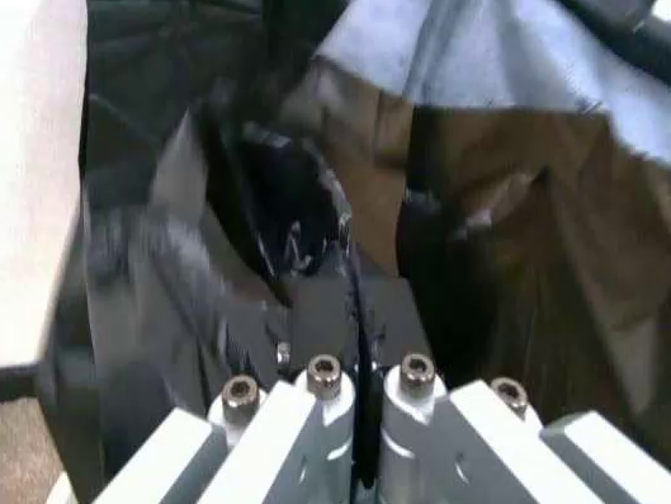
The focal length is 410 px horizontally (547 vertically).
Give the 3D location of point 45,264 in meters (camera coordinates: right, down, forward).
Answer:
(-0.348, 0.011, 0.469)

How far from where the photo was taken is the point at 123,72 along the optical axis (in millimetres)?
348

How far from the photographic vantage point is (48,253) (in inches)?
18.31

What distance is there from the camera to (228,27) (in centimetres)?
39.0

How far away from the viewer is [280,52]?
42.5 centimetres

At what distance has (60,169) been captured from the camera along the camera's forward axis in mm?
425

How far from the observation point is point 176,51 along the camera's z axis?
371mm

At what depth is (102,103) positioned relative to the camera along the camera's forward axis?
0.35 m

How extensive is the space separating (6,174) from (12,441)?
0.28 metres

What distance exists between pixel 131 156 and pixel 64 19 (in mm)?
106

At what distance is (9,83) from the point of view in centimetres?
36.6

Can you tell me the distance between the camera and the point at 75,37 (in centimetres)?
37.5

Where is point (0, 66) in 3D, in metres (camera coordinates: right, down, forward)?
(-0.305, -0.127, 0.356)

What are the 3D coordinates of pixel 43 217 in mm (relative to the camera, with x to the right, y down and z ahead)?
(-329, -29, 442)

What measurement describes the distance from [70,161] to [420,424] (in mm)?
469
